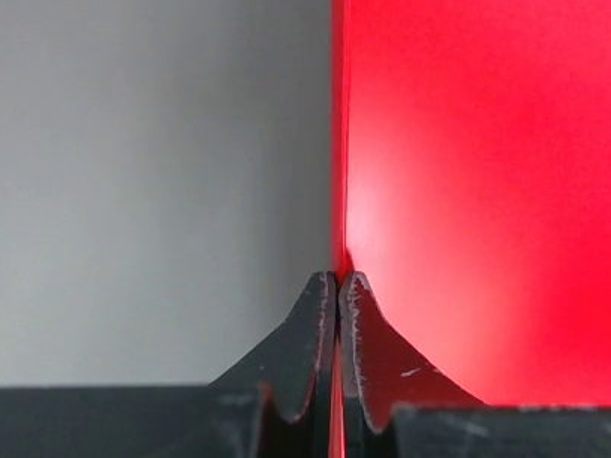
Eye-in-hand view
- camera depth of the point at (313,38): 19.1 cm.
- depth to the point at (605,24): 14.9 cm.
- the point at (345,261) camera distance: 15.6 cm.
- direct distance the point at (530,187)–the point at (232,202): 10.0 cm.
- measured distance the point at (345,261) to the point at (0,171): 12.2 cm.
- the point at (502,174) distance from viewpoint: 15.8 cm.
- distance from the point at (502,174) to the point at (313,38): 7.8 cm.
